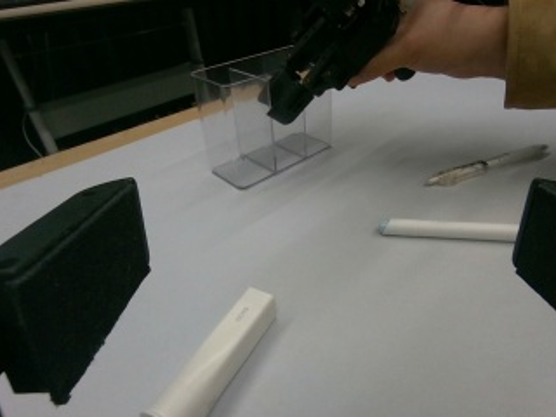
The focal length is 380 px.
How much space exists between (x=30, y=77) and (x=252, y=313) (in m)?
1.676

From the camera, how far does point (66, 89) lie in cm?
159.8

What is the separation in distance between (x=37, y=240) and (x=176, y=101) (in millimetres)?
1868

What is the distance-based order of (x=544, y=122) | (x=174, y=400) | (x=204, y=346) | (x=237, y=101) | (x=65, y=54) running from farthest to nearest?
1. (x=65, y=54)
2. (x=544, y=122)
3. (x=237, y=101)
4. (x=204, y=346)
5. (x=174, y=400)

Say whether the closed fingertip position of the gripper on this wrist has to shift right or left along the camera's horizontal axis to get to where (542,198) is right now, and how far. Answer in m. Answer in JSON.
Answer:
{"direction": "right", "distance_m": 0.041}

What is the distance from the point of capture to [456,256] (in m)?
0.266

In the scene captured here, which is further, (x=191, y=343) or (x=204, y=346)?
(x=191, y=343)

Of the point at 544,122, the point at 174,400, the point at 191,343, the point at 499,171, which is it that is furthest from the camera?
the point at 544,122

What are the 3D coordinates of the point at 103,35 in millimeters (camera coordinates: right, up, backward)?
(-727, 724, -1608)

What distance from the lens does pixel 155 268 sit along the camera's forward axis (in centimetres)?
28.6

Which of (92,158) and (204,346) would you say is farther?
(92,158)

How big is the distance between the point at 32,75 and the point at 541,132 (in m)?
1.702

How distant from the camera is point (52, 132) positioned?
156.0 cm

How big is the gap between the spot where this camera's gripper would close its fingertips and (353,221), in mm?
205

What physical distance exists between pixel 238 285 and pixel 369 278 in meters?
0.090

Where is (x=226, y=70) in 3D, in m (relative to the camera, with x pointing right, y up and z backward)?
(-0.049, 0.133, -0.365)

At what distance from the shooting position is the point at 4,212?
367mm

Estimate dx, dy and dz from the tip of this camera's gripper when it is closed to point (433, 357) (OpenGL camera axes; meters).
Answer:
(0.069, -0.076, -0.092)

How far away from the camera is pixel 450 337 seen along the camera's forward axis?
0.697 ft

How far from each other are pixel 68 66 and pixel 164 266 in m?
1.619

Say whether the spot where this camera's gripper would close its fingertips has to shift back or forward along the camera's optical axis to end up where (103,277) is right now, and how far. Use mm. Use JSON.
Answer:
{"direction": "back", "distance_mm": 38}

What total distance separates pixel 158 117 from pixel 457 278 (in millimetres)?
1752

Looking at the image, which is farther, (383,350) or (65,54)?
(65,54)

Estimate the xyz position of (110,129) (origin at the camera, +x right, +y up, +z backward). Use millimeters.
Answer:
(-732, 347, -1692)

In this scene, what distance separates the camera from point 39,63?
1502mm

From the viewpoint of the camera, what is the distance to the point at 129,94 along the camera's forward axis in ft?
5.492

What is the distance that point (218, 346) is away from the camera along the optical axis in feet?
0.652
